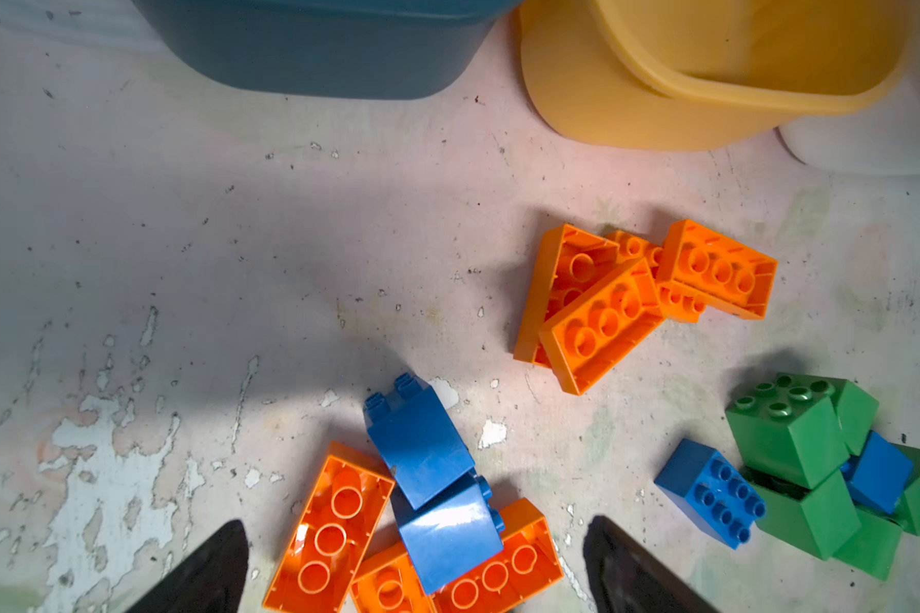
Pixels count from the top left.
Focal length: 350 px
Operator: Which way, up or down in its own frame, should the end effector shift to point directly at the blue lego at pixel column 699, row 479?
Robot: In the gripper's own frame, the vertical direction toward the blue lego at pixel column 699, row 479 is down.
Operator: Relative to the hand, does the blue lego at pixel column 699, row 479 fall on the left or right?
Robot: Measured against the claw, the blue lego at pixel column 699, row 479 lies right.
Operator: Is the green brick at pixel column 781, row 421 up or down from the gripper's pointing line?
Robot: For pointing at the green brick at pixel column 781, row 421, the required vertical shift in gripper coordinates is down.
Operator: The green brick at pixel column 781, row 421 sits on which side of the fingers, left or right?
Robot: With the gripper as reference, the green brick at pixel column 781, row 421 sits to the right.
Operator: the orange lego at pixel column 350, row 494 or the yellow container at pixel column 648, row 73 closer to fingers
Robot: Of the orange lego at pixel column 350, row 494 and the yellow container at pixel column 648, row 73, the manipulator's fingertips sit nearer to the orange lego.
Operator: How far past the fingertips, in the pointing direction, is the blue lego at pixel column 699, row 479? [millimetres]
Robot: The remaining forward travel before the fingers are even with the blue lego at pixel column 699, row 479 is 73 millimeters.
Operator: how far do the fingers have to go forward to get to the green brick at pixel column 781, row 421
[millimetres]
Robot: Along the tool axis, the green brick at pixel column 781, row 421 sits beyond the tool tip by 85 millimeters.
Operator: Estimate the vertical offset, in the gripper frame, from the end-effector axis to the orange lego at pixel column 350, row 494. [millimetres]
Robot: The up/down offset of the orange lego at pixel column 350, row 494 from the tool axis, in gripper coordinates, is 42 millimeters down.
